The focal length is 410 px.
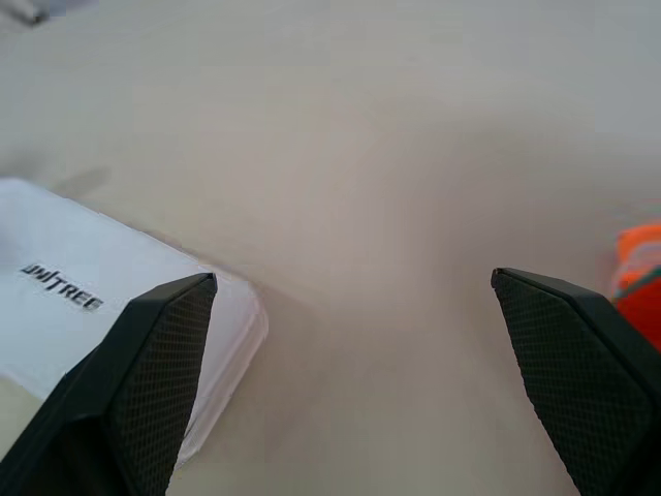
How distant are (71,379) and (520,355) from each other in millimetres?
87

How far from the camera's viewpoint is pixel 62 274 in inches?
6.89

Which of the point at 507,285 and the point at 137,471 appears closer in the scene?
the point at 137,471

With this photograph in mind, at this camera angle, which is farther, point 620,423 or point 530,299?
point 530,299

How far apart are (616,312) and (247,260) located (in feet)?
0.500

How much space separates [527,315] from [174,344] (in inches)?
2.84

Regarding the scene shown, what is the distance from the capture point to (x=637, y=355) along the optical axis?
61 millimetres

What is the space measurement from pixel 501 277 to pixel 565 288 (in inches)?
0.83

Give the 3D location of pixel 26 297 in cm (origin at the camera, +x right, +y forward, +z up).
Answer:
(-12.4, 16.7, -2.0)

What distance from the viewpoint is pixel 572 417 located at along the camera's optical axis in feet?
0.229

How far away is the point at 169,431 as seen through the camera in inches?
2.83

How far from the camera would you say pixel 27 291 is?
0.169 m

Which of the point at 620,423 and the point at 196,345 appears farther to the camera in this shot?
the point at 196,345

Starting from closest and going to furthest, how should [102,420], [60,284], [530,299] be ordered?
[102,420]
[530,299]
[60,284]

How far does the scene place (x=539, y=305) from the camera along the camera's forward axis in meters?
0.082

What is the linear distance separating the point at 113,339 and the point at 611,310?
84 millimetres

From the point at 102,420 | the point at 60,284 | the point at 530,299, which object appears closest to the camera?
the point at 102,420

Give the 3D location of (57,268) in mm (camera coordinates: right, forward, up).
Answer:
(-118, 177, -9)

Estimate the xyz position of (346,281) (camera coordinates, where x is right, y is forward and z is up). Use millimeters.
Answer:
(9, 181, -15)

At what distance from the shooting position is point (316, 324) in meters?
0.166

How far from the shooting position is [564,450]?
72mm

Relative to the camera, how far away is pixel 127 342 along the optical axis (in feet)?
0.212
